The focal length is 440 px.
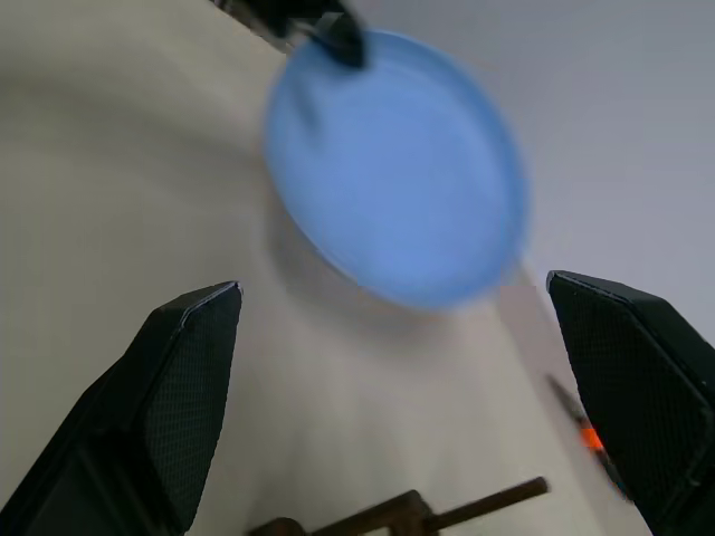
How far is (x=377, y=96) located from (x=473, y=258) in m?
0.13

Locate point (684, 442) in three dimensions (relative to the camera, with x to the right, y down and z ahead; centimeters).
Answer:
(4.6, 2.4, 6.1)

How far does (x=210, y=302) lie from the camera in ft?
0.27

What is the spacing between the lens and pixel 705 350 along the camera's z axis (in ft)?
0.21

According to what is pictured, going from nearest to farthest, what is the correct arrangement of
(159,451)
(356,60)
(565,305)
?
1. (159,451)
2. (565,305)
3. (356,60)

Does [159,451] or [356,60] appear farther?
[356,60]

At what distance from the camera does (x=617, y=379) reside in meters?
0.07

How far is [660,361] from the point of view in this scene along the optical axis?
0.212 feet

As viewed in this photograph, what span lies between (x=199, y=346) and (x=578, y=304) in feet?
0.24

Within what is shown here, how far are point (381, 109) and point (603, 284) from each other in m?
0.25

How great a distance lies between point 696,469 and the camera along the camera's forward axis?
0.199 ft

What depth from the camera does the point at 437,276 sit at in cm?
28.8

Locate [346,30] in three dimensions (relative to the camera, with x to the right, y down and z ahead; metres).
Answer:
(-0.003, -0.145, 0.267)

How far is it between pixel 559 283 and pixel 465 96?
26.7 cm

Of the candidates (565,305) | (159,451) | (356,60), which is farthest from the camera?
(356,60)

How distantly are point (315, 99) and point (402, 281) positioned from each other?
12.9cm

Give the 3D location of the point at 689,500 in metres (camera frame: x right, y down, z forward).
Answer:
(0.049, 0.034, 0.063)

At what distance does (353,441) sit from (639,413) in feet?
0.70

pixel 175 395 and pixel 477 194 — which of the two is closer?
pixel 175 395

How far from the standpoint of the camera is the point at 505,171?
12.86 inches

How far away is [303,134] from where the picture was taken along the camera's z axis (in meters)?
0.28

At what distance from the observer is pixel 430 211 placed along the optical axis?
0.998 ft

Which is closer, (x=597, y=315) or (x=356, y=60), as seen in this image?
(x=597, y=315)
